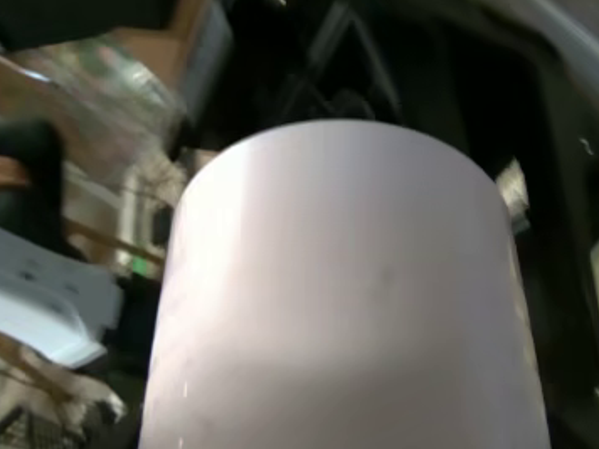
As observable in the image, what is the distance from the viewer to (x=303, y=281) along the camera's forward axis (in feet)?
0.222

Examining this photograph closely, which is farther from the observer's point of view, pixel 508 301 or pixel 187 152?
pixel 187 152

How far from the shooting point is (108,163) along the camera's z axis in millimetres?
2702

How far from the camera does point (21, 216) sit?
4.732 ft

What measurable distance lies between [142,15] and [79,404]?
6.991ft

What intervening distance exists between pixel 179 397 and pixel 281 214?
0.026m

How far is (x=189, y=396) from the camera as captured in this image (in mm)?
66

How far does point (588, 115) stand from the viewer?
0.439 m

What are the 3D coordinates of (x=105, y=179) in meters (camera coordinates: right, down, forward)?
(-0.927, -0.216, 2.714)

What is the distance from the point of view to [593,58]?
1.430ft

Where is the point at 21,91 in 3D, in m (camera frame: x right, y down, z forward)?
(-1.149, -0.550, 2.373)

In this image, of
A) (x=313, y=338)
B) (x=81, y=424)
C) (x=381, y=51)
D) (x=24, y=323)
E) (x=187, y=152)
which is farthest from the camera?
(x=81, y=424)

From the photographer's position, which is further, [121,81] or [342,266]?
[121,81]

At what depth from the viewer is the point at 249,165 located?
0.258 ft

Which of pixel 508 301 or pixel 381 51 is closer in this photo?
pixel 508 301

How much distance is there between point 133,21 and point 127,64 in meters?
2.571

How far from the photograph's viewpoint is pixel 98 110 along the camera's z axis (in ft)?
8.539

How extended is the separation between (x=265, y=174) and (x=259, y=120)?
0.230 feet

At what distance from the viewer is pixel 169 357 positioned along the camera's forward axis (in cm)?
7.3

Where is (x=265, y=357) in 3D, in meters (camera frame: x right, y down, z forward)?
(-0.004, 0.016, 0.064)

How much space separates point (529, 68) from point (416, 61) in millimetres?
35

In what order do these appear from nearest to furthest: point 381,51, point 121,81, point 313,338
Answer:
point 313,338
point 381,51
point 121,81
